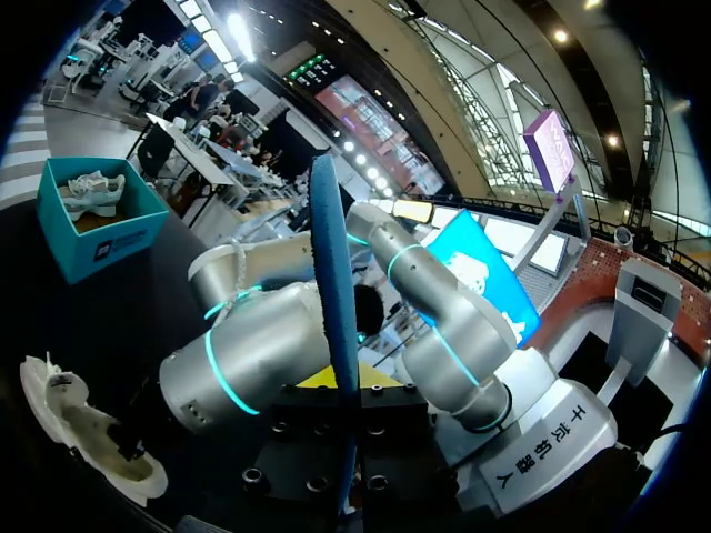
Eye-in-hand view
> Is the distance from the camera to the surface at (x=462, y=344) greater than the distance to the surface at (x=538, y=231)?
No
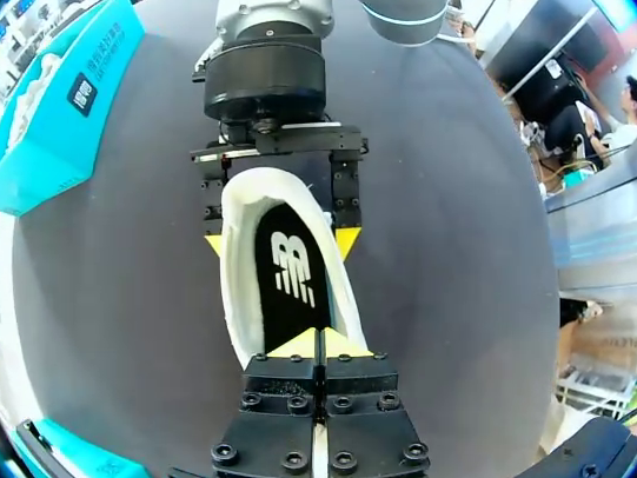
> Is the distance from the camera to the black insole located at (x=287, y=276) greater than the distance to the surface at (x=327, y=191)?
No
